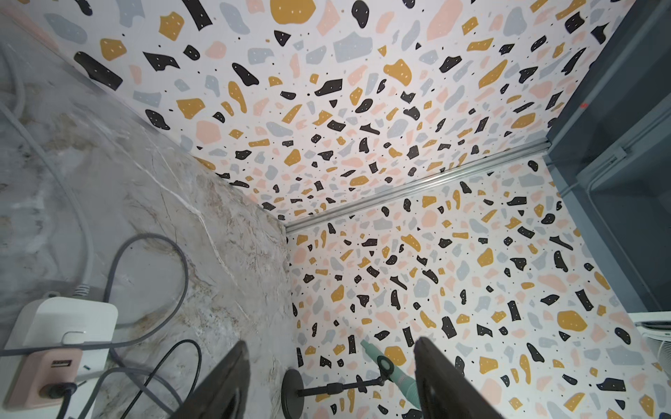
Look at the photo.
hand lateral shift for the power strip (inches):
11.3 left
